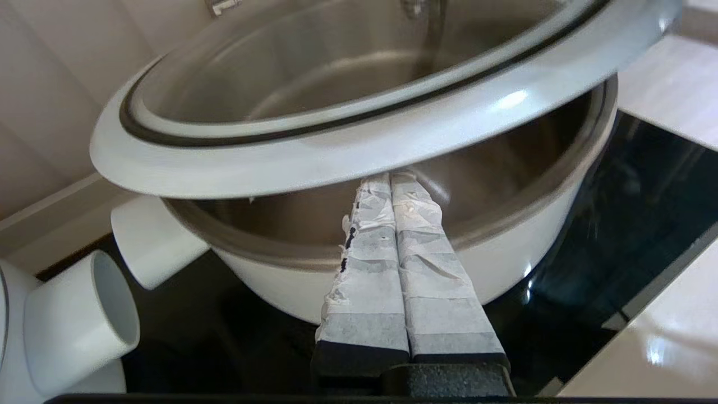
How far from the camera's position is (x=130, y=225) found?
23.9 cm

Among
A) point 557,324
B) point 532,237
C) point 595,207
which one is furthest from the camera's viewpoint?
point 595,207

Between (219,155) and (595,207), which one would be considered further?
(595,207)

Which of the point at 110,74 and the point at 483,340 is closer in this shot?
the point at 483,340

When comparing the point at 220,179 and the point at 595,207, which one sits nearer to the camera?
the point at 220,179

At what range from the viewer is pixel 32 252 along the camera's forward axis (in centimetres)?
39.0

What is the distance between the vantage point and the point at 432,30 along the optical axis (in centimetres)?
35.9

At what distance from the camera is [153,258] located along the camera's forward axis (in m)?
0.23

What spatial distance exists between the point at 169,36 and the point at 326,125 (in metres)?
0.35

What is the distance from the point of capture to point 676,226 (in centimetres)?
27.0

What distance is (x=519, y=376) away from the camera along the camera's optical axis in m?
0.23

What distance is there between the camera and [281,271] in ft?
0.59

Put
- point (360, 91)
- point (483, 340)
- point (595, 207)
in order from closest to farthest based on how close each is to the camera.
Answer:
point (483, 340), point (595, 207), point (360, 91)

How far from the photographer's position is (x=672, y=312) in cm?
23.5

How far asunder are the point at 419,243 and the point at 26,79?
42.8cm

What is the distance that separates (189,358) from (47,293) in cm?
10.1

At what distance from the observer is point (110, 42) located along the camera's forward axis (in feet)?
1.18

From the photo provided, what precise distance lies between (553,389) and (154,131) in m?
0.27

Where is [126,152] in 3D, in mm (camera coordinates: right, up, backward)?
(-108, 25, -168)

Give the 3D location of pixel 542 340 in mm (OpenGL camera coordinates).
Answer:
(120, -87, -239)

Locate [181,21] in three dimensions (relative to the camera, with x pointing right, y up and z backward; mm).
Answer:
(-188, 197, -383)

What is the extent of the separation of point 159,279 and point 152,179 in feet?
0.35

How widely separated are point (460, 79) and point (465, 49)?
9.55 inches
